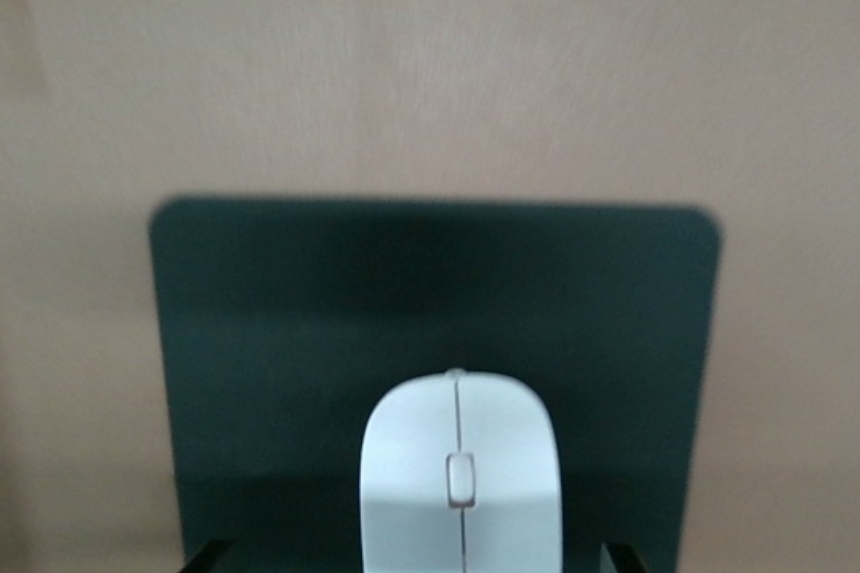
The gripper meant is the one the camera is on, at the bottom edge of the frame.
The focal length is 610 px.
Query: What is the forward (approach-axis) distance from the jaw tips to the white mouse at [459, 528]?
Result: Approximately 2.7 centimeters.
